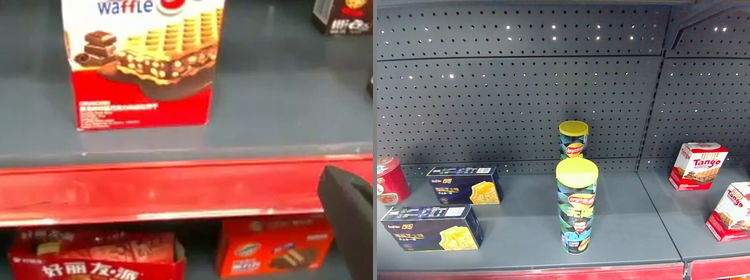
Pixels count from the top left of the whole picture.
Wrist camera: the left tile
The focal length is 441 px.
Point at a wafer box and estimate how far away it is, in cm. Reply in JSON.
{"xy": [140, 29], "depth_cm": 26.7}
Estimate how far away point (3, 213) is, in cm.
29.2
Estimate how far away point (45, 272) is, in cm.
61.1
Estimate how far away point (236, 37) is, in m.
0.430
